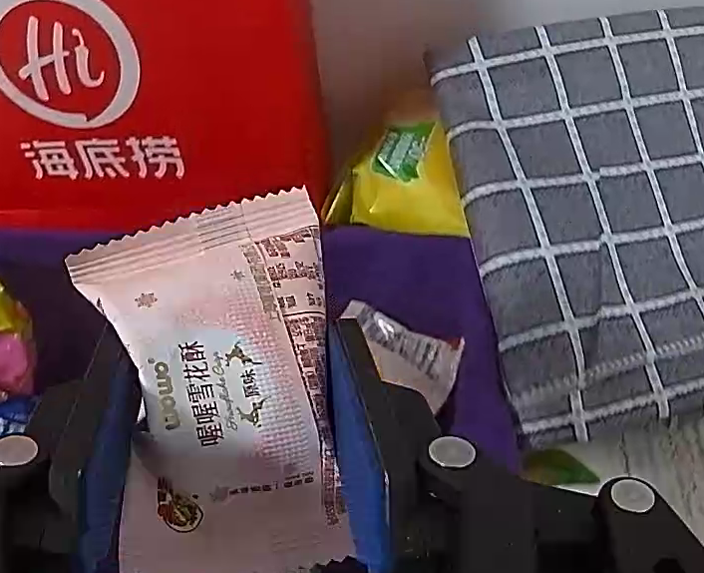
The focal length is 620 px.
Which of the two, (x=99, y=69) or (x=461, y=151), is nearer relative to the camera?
(x=99, y=69)

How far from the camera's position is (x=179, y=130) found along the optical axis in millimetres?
282

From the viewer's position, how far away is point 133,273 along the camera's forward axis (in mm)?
112

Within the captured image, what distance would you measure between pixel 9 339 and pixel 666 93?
1.297 feet

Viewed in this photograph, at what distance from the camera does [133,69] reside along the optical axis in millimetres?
253

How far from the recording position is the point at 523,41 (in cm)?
33.2

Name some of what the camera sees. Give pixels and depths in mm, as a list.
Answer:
- yellow snack bag [402,169]: 339 mm
- pale pink snowflake-pastry packet [228,399]: 106 mm
- red bag [103,16]: 230 mm
- folded grey checked cloth [680,200]: 313 mm

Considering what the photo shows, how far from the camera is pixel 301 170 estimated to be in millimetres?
311

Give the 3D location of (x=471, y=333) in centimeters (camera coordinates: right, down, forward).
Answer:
(5.8, 2.4, 29.7)

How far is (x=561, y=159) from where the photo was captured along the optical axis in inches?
12.65

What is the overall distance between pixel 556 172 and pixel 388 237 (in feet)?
0.324

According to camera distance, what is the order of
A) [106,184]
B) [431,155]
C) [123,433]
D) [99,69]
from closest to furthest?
1. [123,433]
2. [99,69]
3. [106,184]
4. [431,155]

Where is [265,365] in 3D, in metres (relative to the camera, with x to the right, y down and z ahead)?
(-0.015, 0.014, 0.108)

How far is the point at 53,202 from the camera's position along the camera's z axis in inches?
12.90

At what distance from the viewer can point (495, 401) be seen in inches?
10.63

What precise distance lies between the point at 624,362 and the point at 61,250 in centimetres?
31.6

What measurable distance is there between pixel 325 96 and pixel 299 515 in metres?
0.328

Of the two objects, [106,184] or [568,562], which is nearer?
[568,562]
